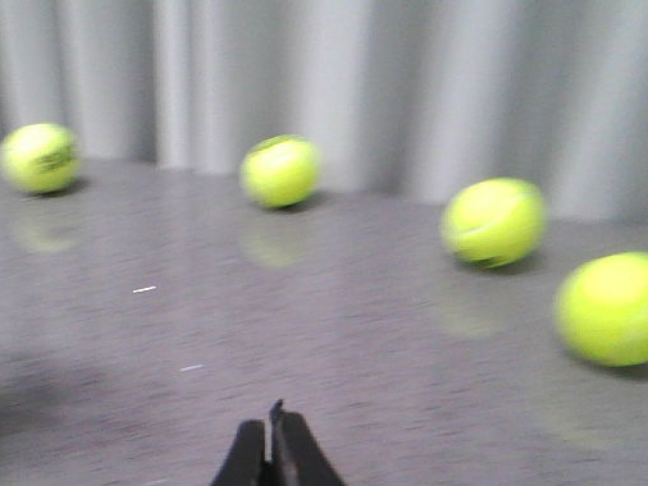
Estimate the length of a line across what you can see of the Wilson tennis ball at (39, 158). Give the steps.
Actual span ≈ 6.6 cm
Endpoints: (39, 124), (39, 192)
Span in pixels = 192 − 124 = 68 px
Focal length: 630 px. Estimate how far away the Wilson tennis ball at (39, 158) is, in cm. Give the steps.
Depth = focal length × actual span ÷ span in pixels = 630 × 6.6 ÷ 68 = 61.1 cm
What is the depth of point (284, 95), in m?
0.672
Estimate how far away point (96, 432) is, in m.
0.335
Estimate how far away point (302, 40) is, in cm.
62.9
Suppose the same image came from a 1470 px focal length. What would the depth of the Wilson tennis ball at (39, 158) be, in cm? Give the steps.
Depth = focal length × actual span ÷ span in pixels = 1470 × 6.6 ÷ 68 = 142.7 cm
